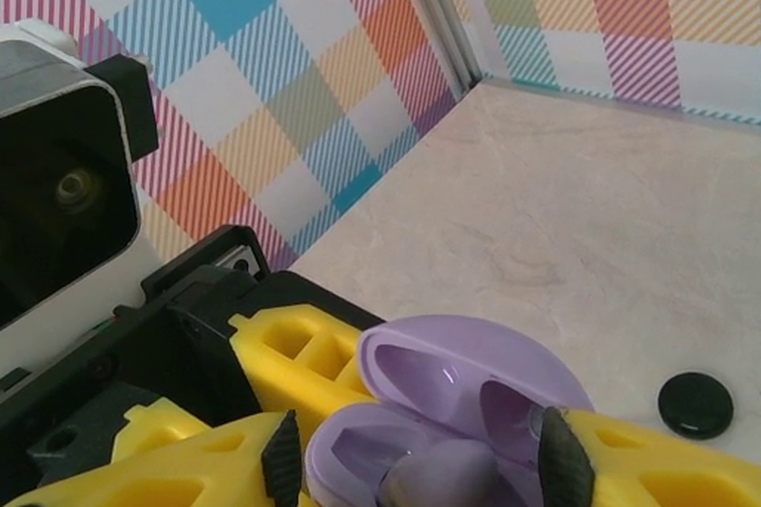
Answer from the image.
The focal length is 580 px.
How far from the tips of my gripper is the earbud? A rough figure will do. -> roughly 0.01 metres
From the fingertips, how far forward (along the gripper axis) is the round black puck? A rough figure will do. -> roughly 0.24 metres
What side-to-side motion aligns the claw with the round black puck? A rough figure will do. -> 0.20 metres to the right
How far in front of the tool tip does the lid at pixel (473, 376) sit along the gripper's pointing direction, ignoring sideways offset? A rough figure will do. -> roughly 0.01 metres
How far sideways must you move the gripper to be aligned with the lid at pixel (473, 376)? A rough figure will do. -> 0.01 metres to the right
